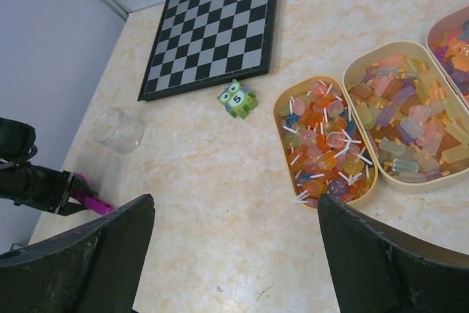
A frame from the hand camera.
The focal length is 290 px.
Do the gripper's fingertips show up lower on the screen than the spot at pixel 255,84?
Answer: yes
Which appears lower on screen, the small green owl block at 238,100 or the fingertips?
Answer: the fingertips
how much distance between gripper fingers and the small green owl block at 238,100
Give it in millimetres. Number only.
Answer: 361
